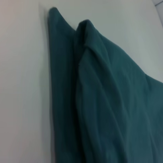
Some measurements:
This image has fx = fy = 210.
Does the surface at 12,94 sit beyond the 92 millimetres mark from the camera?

Yes.

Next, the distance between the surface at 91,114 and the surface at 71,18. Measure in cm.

Around 14.9 centimetres.

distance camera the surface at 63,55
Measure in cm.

Around 22.6 centimetres.

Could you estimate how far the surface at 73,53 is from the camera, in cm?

Around 24.0 centimetres.

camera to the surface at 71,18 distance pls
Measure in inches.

Around 11.2 inches.

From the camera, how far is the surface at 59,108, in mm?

Around 189 millimetres.

